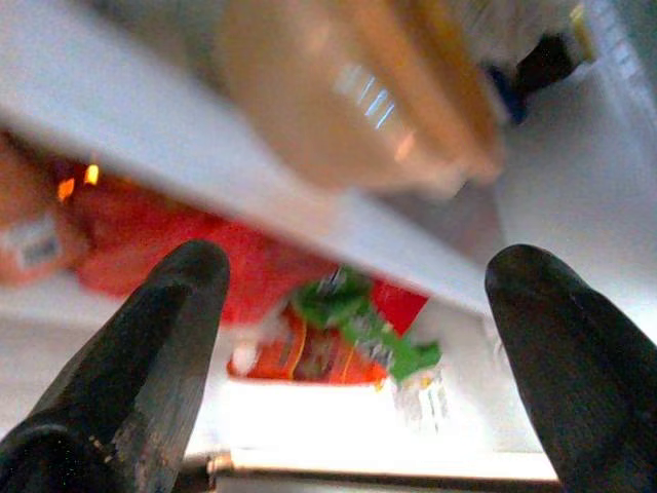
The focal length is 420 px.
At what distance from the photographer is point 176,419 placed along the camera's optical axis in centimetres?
7.0

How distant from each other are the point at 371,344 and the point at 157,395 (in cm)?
37.5

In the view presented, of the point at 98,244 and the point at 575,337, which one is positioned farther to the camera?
the point at 98,244

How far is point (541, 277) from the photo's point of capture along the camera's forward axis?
8.5cm

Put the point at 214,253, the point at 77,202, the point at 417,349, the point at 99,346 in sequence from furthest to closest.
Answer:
the point at 417,349, the point at 77,202, the point at 214,253, the point at 99,346

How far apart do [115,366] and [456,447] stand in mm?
486

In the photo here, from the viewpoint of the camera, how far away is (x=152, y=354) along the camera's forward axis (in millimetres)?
62

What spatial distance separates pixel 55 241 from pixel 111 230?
3.3 cm

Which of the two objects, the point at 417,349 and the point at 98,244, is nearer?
the point at 98,244

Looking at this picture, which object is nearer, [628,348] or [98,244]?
[628,348]

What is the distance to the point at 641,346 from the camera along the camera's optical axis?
0.064 m

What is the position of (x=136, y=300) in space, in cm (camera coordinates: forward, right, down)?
(7.2, -3.4, 1.0)

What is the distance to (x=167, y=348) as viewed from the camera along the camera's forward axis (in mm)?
66

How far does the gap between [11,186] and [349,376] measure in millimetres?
366

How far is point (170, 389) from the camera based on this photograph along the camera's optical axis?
2.66 inches

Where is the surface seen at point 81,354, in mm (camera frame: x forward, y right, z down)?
(63, -38, 17)

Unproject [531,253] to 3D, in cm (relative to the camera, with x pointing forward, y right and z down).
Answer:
(9.4, 4.5, 0.2)

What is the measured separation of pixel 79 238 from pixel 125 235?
0.027 meters

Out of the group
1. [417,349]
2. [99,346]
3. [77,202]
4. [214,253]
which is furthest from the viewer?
[417,349]

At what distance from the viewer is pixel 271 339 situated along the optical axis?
39.5cm

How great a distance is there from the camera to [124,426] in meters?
0.055

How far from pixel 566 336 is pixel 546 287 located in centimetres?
1.3

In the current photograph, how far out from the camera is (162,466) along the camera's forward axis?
66 millimetres
